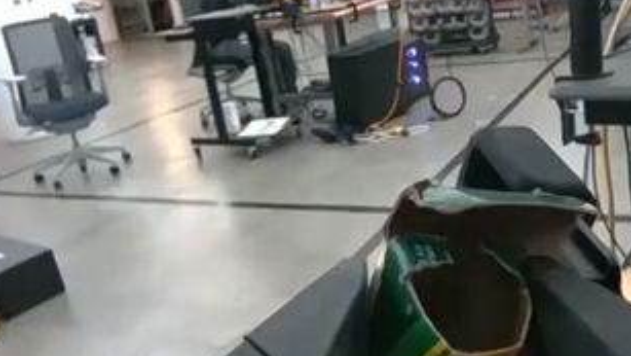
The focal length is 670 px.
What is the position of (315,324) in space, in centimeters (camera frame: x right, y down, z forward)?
(0.0, 1.7, 8.0)

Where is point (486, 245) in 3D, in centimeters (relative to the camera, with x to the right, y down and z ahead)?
(2.7, 1.0, 10.1)

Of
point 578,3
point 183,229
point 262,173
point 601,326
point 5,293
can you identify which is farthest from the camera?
point 262,173

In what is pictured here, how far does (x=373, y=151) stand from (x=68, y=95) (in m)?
2.311

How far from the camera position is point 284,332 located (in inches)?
3.07

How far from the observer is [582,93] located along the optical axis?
0.959 meters

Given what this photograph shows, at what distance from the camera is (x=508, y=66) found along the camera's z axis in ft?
18.600

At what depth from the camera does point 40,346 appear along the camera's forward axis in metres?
2.780

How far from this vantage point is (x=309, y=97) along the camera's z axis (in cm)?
527.2

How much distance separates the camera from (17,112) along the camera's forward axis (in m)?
5.021

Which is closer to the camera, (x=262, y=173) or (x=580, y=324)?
(x=580, y=324)

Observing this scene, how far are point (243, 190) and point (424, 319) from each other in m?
4.048

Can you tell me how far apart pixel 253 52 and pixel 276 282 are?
2.683 metres

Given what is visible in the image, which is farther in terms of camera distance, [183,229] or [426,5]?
[426,5]

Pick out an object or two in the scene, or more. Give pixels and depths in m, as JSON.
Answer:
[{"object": "yellow-and-green crayon box", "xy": [434, 354], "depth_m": 0.095}]

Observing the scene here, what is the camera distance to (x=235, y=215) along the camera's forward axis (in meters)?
3.760

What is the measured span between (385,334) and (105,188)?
188.44 inches

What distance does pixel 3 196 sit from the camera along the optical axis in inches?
193.90
